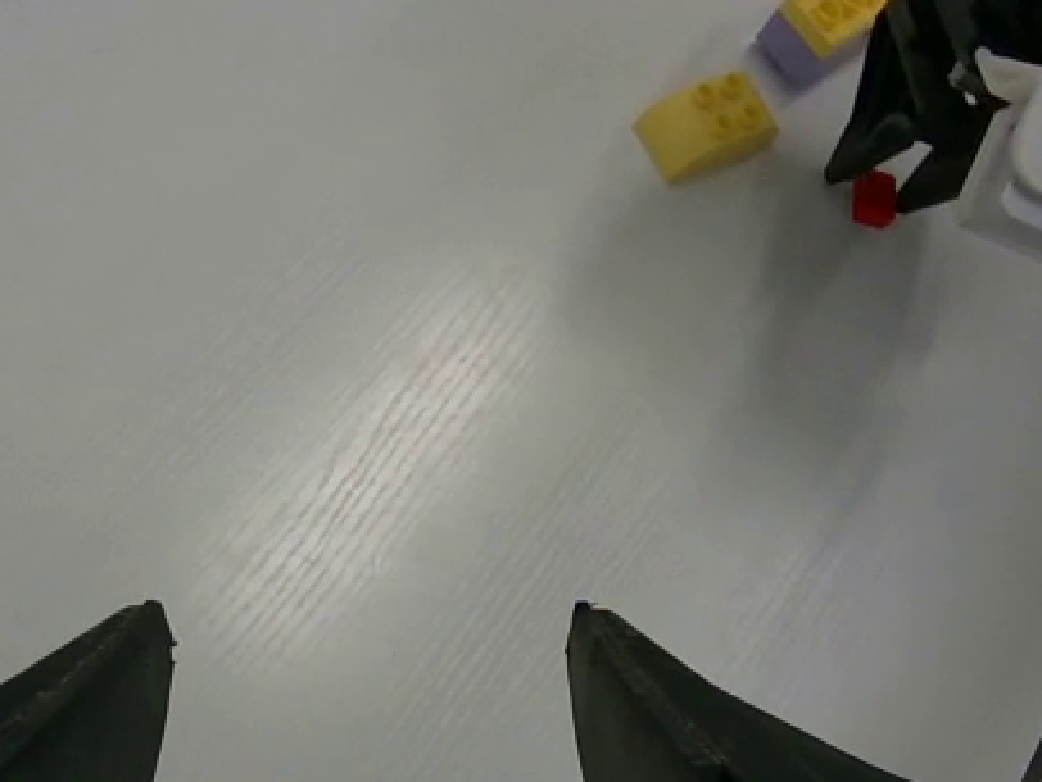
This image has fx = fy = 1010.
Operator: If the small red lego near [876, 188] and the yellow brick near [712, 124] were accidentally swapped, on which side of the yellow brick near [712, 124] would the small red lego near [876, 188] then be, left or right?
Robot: left
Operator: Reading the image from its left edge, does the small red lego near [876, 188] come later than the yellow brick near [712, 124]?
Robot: yes
